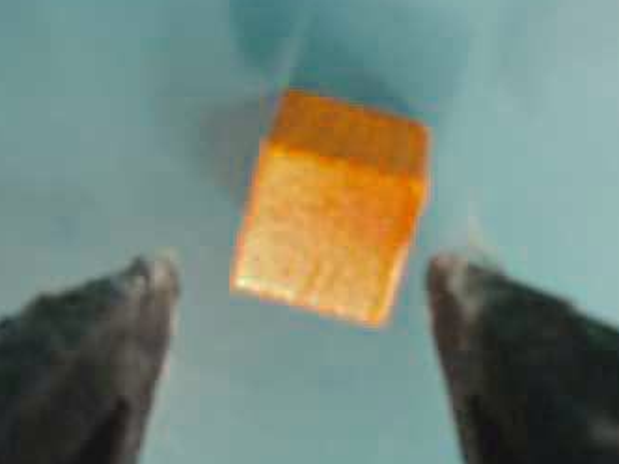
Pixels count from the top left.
the small orange block @ x=330, y=207 distance to camera (m): 0.180
the surface at x=411, y=68 → the surface at x=172, y=280 length (m): 0.061
the surface at x=405, y=140 depth (m): 0.189
the surface at x=605, y=388 depth (m): 0.099
